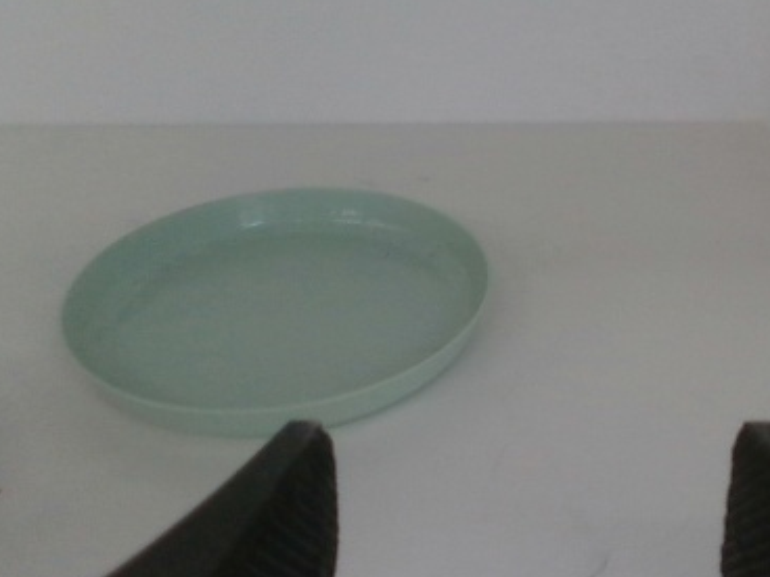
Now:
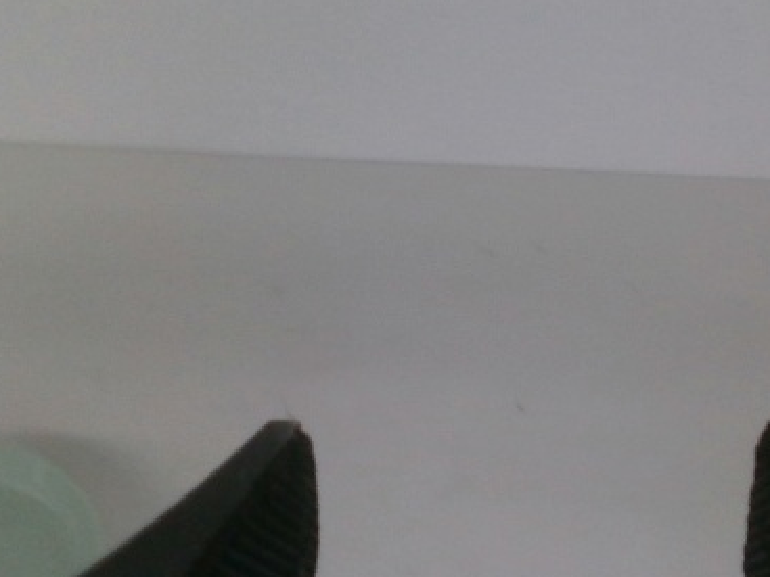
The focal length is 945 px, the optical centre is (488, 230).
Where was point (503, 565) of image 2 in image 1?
[389, 429]
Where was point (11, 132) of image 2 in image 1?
out of view
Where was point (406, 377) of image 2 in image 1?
[279, 284]
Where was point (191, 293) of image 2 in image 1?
[34, 233]
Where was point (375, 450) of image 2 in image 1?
[241, 344]
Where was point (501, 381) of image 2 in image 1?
[385, 281]
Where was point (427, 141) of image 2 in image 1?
[305, 107]
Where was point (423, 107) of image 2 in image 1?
[298, 67]
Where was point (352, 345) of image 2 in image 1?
[218, 263]
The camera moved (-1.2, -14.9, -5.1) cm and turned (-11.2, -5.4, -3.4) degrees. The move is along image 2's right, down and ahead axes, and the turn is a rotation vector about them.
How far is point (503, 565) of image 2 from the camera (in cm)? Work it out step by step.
In image 1: (389, 429)
Lens distortion: small
With the camera's turn undone = (389, 429) rotated by (11.2, 5.4, 3.4) degrees = (474, 237)
Parallax in y = 237 - 565 = -328 px
Pixels from centre = 237 - 230 = 7 px
Depth = (focal length * move down - pixels from centre * move ahead) / parallax = (945 * (-14.9) - 7 * (-5.1)) / (-328) = (-14080.5 - (-35.7)) / (-328) = -14044.8 / (-328) = 42.8 cm
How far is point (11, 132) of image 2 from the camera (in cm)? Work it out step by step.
In image 1: out of view, so can't triangulate
Depth: about 70.3 cm
